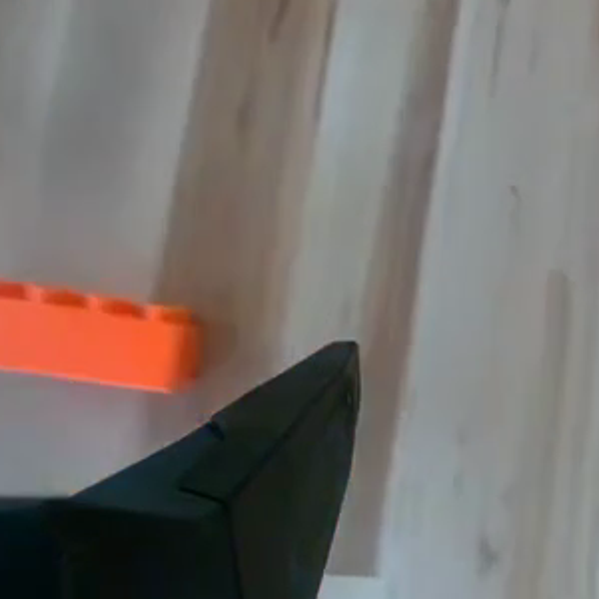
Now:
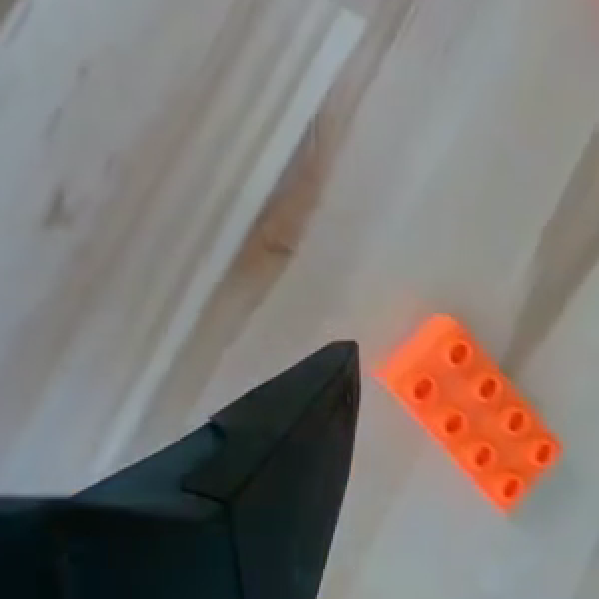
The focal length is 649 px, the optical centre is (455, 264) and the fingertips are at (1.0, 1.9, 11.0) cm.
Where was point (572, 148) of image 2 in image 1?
out of view
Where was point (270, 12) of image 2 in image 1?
[574, 319]
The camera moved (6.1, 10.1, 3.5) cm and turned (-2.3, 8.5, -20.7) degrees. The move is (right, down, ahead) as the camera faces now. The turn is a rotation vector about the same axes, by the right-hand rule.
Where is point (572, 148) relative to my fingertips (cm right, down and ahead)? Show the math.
Same point in image 1: out of view, so can't triangulate
Depth by eye: about 25.2 cm
Right of the camera = (x - centre x) * depth / focal length = (572 - 455) * 25.2 / 649 = 4.5 cm
Down from the camera = (y - centre y) * depth / focal length = (148 - 264) * 25.2 / 649 = -4.5 cm
Offset = (right, down, depth) - fingertips = (4.5, -4.5, 25.2) - (1.0, 1.9, 11.0) = (3.5, -6.4, 14.2) cm
Is that point where the fingertips would close? no
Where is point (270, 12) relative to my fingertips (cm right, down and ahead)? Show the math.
Same point in image 1: (574, 319)
Lens distortion: small
Corrected for the turn = (574, 319) rotated by (2.3, -8.5, 20.7) degrees = (456, 314)
Disparity in y = 314 - 12 = 302 px
Pixels from centre = 314 - 264 = 50 px
Depth = (focal length * move down - pixels from centre * move ahead) / disparity = (649 * 10.1 - 50 * 3.5) / 302 = (6554.9 - 175) / 302 = 6379.9 / 302 = 21.1 cm
Right of the camera = (x - centre x) * depth / focal length = (270 - 455) * 21.1 / 649 = -6.0 cm
Down from the camera = (y - centre y) * depth / focal length = (12 - 264) * 21.1 / 649 = -8.2 cm
Offset = (right, down, depth) - fingertips = (-6.0, -8.2, 21.1) - (1.0, 1.9, 11.0) = (-7.0, -10.1, 10.1) cm
Is that point where the fingertips would close? no
